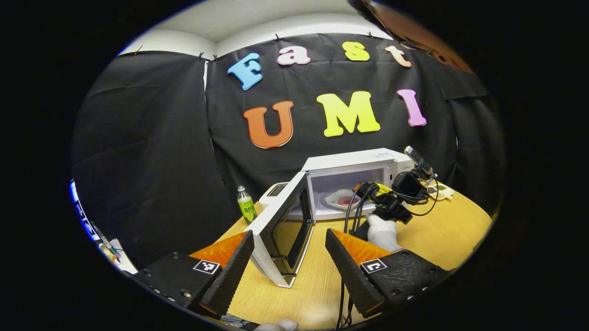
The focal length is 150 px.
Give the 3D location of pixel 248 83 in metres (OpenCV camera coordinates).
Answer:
(-0.282, -0.601, 0.753)

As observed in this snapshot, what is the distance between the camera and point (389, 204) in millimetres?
240

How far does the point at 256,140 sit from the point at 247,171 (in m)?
0.214

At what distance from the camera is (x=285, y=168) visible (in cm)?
81.5

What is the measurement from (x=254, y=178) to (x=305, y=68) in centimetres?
82.4

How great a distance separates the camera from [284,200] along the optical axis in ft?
0.941

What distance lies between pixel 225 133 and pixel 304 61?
71.1 centimetres

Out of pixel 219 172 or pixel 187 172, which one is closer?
pixel 187 172

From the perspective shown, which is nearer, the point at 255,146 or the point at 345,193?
the point at 345,193

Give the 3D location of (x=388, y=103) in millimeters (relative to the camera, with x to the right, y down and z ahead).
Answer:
(577, -442, 670)

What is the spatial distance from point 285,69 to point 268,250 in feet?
3.242

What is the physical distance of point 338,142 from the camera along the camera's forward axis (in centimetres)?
77.4

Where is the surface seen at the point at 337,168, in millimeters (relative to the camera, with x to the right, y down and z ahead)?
(134, 5, 429)

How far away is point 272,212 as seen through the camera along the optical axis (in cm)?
23.9

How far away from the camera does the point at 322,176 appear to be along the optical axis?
0.448m

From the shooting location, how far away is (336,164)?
465 millimetres

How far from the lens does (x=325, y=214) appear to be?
1.653 ft

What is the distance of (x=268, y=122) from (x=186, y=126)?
0.485m

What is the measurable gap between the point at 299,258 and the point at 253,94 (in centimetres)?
92.4

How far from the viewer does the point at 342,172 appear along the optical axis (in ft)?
1.407

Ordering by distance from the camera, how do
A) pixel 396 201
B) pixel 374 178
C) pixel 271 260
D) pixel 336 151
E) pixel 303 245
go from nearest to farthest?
1. pixel 271 260
2. pixel 396 201
3. pixel 303 245
4. pixel 374 178
5. pixel 336 151

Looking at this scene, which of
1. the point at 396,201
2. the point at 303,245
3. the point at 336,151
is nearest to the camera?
the point at 396,201

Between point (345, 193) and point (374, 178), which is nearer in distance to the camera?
point (374, 178)
